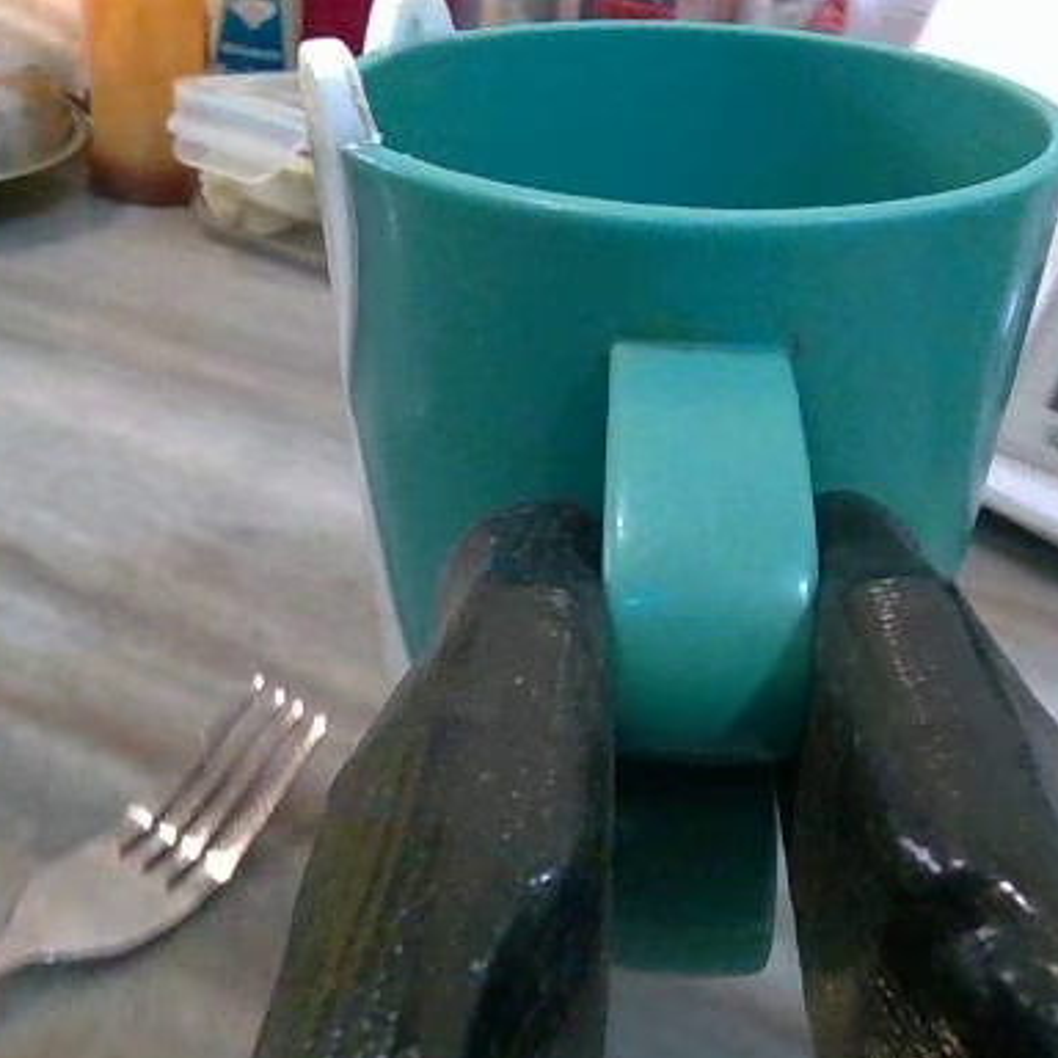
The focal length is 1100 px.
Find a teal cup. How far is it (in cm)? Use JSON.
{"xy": [692, 279], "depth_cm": 9.2}
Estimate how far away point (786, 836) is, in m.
0.082
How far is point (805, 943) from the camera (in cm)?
7.6
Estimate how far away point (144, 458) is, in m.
0.317
